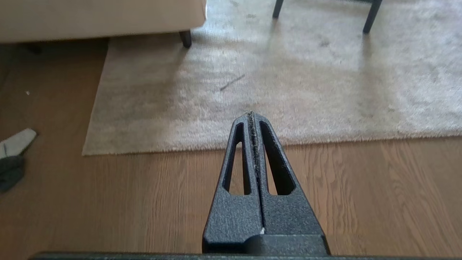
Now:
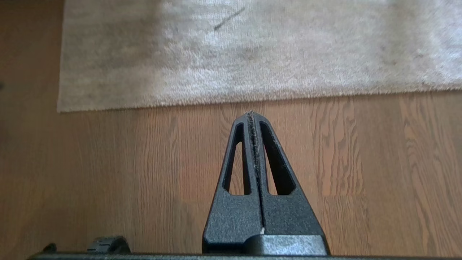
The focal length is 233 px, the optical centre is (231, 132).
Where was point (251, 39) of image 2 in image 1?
[250, 97]
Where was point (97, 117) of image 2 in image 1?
[116, 160]
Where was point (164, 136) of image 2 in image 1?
[173, 177]
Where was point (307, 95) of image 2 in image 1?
[300, 142]
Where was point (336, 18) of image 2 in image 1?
[319, 82]
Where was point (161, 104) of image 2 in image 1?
[172, 149]
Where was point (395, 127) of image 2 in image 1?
[380, 169]
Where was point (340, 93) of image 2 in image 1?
[328, 140]
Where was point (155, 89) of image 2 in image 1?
[168, 136]
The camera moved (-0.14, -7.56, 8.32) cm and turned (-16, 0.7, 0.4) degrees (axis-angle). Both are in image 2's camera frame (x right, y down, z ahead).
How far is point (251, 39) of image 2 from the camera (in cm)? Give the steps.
Same point in image 1: (250, 97)
Lens distortion: small
Without the rotation = (250, 97) rotated by (16, -0.7, -0.4) degrees = (248, 26)
Disparity in y = 26 − 39 = -13 px
Pixels from centre = 26 − 132 = -106 px
Depth = (focal length × move down − pixels from centre × move ahead) ÷ disparity = (233 × (-7.56) − (-106) × 8.32) ÷ (-13) = (-1761.48 − (-881.92)) ÷ (-13) = -879.56 ÷ (-13) = 67.7 cm
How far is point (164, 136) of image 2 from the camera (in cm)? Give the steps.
Same point in image 1: (173, 177)
Lens distortion: small
Without the rotation = (173, 177) rotated by (16, -0.7, -0.4) degrees = (171, 112)
Disparity in y = 112 − 136 = -24 px
Pixels from centre = 112 − 132 = -20 px
Depth = (focal length × move down − pixels from centre × move ahead) ÷ disparity = (233 × (-7.56) − (-20) × 8.32) ÷ (-24) = (-1761.48 − (-166.4)) ÷ (-24) = -1595.08 ÷ (-24) = 66.5 cm
